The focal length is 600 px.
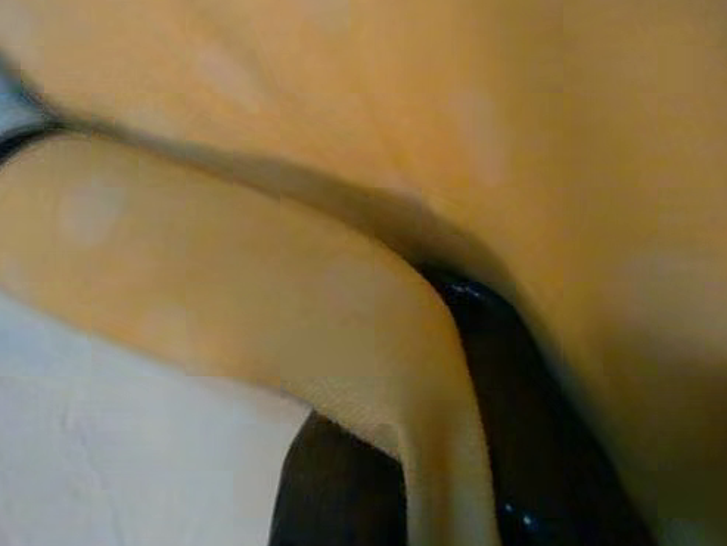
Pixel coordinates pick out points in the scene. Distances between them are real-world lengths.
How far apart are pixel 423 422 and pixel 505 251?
22 millimetres

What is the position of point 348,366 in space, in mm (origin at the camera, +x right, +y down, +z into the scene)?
(-2, 10, 65)

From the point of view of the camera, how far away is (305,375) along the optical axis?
0.220 ft

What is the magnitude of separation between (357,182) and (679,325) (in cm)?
4.0

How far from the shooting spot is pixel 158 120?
0.279ft

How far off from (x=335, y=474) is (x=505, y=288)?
2.8cm

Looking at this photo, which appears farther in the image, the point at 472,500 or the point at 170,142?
the point at 170,142

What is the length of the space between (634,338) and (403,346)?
2.5cm

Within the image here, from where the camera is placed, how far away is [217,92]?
78 millimetres

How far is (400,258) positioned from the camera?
0.234 ft

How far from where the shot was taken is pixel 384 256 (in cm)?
7.0

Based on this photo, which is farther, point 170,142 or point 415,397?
point 170,142

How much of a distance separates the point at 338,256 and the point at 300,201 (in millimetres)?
11

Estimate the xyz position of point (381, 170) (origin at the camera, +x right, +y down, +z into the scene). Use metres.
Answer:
(0.002, -0.012, 0.072)

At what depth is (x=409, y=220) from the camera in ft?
0.238

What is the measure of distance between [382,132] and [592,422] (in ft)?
0.136

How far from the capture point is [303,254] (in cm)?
7.2

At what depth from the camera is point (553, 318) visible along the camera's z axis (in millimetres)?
68

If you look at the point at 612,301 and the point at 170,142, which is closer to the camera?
the point at 612,301

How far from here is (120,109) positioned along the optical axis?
0.088 metres

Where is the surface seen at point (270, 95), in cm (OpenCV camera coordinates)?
(-1.2, -2.2, 7.5)
